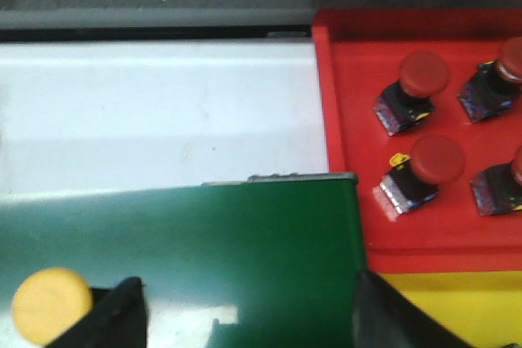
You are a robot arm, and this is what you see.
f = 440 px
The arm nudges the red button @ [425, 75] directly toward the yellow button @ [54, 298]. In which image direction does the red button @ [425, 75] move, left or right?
Left

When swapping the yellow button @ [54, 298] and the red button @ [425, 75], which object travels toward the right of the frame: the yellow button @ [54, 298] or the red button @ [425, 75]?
The yellow button

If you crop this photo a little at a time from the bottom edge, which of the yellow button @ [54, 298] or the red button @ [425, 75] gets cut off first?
The yellow button

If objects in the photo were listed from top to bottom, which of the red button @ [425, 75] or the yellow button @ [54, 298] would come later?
The yellow button

